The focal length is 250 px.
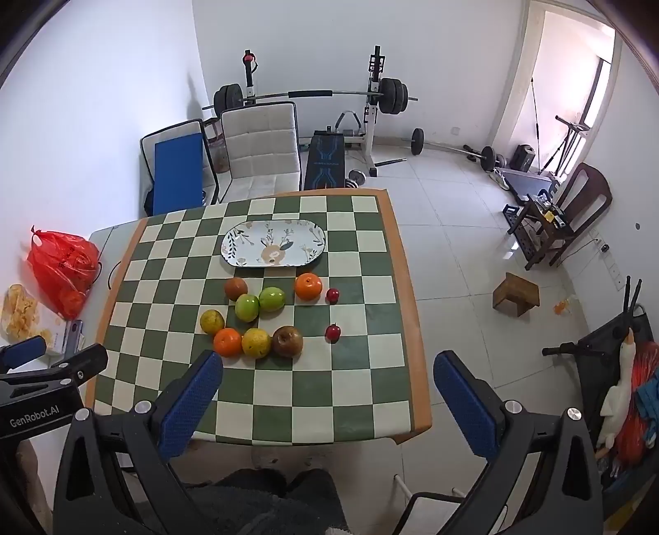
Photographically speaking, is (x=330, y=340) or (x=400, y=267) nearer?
(x=330, y=340)

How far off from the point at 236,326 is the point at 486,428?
0.545 metres

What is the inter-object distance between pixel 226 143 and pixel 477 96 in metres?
2.421

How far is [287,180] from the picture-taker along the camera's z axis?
4.211ft

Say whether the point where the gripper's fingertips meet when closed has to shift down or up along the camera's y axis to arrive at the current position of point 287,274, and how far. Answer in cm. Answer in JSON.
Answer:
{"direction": "up", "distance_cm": 4.7}

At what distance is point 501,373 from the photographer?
3.663ft

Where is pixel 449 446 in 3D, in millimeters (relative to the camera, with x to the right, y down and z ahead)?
(585, 803, 918)

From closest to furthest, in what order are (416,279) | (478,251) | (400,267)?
(400,267), (416,279), (478,251)

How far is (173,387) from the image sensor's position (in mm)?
77

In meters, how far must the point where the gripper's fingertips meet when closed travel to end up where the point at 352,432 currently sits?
0.394

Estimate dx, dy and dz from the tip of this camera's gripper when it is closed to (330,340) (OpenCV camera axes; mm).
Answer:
(6, 92, 395)

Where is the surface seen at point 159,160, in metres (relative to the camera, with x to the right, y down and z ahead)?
(-0.890, -0.628, 1.024)

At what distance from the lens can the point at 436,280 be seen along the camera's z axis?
57.07 inches

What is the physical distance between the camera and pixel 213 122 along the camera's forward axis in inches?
68.45

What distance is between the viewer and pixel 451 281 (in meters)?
1.443

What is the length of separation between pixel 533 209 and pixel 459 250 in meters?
0.704

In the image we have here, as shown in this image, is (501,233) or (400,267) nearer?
(400,267)

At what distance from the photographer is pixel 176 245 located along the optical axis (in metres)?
0.666

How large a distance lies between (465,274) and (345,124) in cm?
169.2

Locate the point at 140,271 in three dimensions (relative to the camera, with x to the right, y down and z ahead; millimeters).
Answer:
(-563, -23, 616)

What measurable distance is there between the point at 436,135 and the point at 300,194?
2.281 meters

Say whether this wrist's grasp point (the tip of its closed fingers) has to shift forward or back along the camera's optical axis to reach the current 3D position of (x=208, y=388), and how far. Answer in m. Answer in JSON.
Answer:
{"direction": "back", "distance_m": 0.035}

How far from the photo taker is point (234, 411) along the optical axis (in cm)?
43.9

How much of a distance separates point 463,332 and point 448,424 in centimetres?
52.3

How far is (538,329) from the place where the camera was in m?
1.244

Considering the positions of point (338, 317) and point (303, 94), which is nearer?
point (338, 317)

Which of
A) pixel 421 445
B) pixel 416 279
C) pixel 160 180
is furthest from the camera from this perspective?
pixel 416 279
